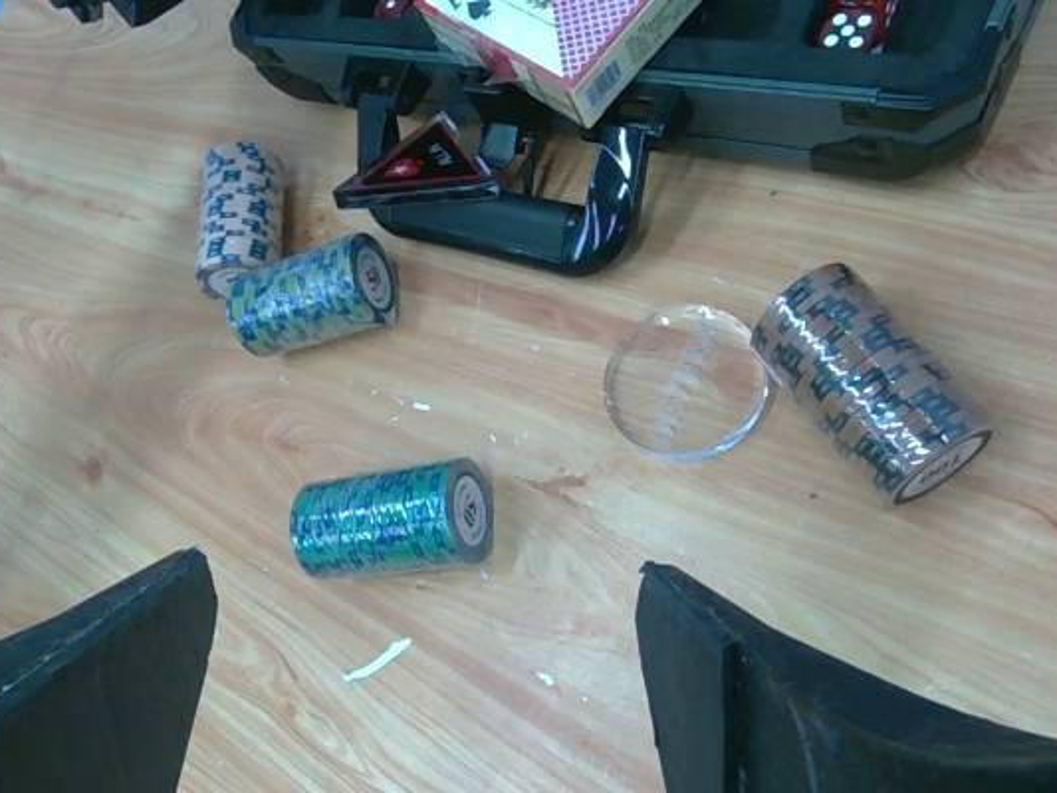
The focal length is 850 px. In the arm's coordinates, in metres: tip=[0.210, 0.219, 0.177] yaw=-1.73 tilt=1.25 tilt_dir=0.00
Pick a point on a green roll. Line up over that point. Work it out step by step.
Green roll: at (403, 520)
Where the gripper would land: (659, 668)
Offset right in the image: about -0.077 m
Offset up in the image: about 0.051 m
Image right, in the arm's axes = (cos(yaw), sin(yaw)) = (cos(-1.73), sin(-1.73)) = (-0.159, -0.987)
Image up, in the arm's axes = (-sin(yaw), cos(yaw)) = (0.987, -0.159)
Move = offset right * image right + offset up * image up = -0.077 * (-0.159, -0.987) + 0.051 * (0.987, -0.159) = (0.063, 0.068) m
New position = tip + move = (0.210, 0.219) + (0.063, 0.068) = (0.273, 0.287) m
Length of the move = sqrt(0.063^2 + 0.068^2) = 0.093 m
Already lined up (within 0.02 m)? 0.093 >= 0.02, so no
